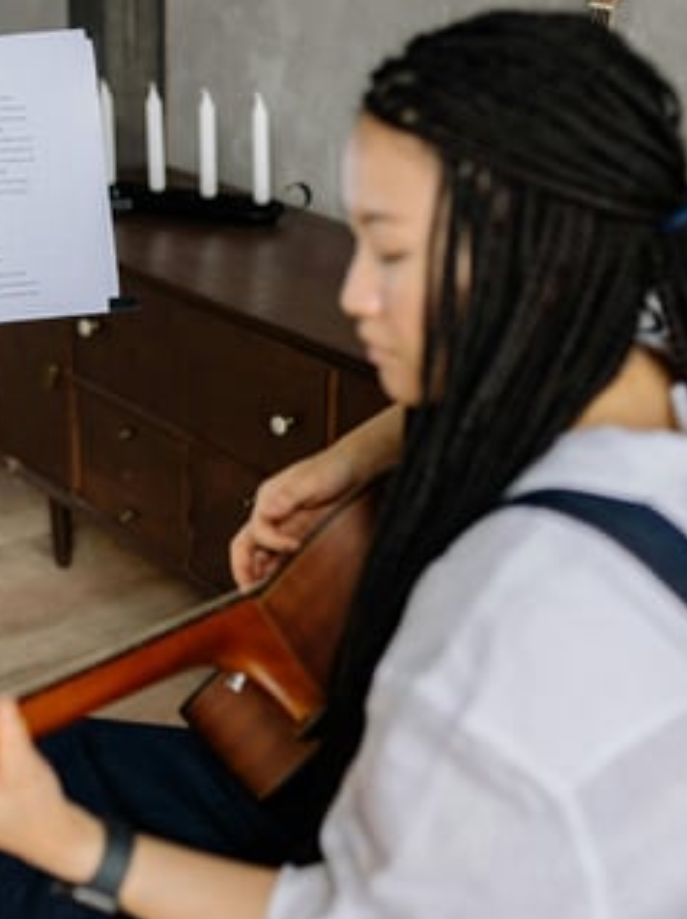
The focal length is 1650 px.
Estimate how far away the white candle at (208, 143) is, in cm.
262.8
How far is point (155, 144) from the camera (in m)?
2.709
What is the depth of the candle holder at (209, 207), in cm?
268.6
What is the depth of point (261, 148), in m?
2.611
